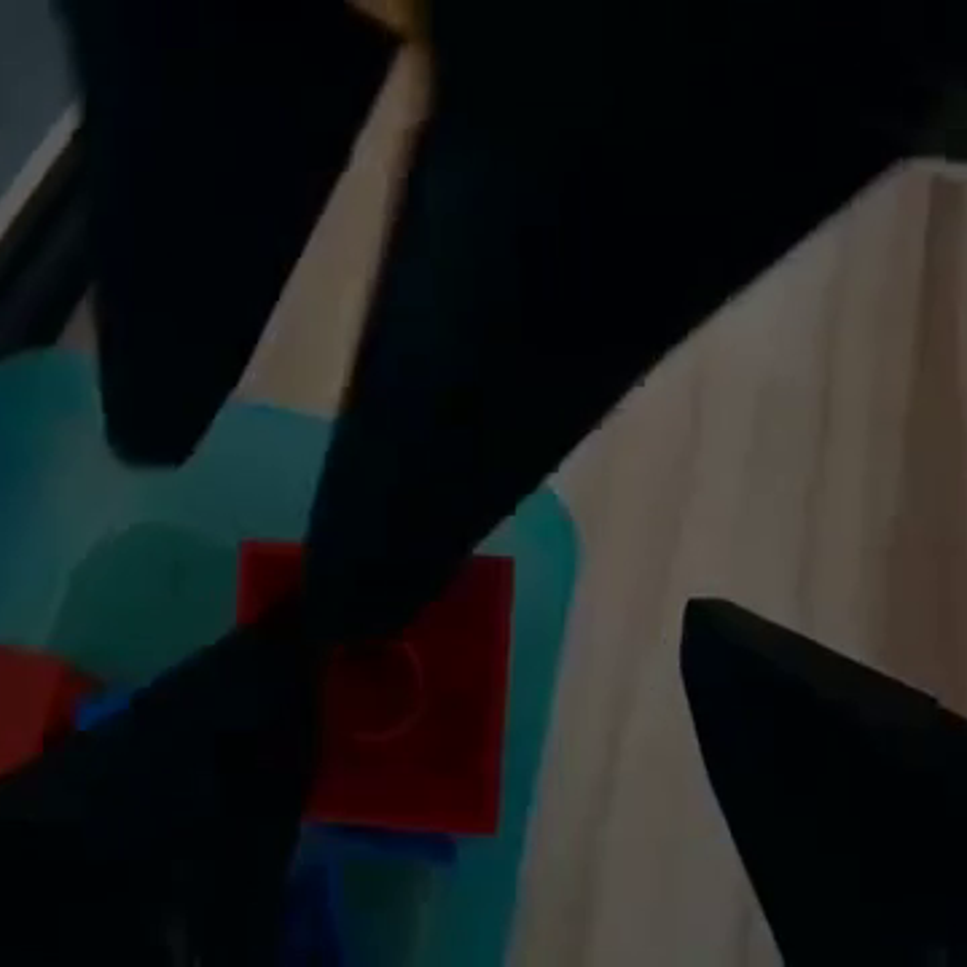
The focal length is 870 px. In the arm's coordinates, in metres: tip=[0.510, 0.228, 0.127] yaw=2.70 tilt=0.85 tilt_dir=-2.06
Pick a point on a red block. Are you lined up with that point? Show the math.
Red block: pixel (415, 699)
Where the gripper would land if lowered vertically: (516, 643)
Offset right in the image ≈ -0.013 m
Offset up in the image ≈ -0.008 m
Image right, in the arm's axes = (cos(yaw), sin(yaw)) = (cos(2.70), sin(2.70)) = (-0.904, 0.427)
Image up, in the arm's axes = (-sin(yaw), cos(yaw)) = (-0.427, -0.904)
Move = offset right × image right + offset up × image up = -0.013 × (-0.904, 0.427) + (-0.008) × (-0.427, -0.904) = (0.015, 0.002) m
Target = tip + move = (0.510, 0.228) + (0.015, 0.002) = (0.525, 0.230) m
Distance to move = √(0.015² + 0.002²) = 0.015 m
Lined up (within 0.02 m)? 0.015 < 0.02, so yes
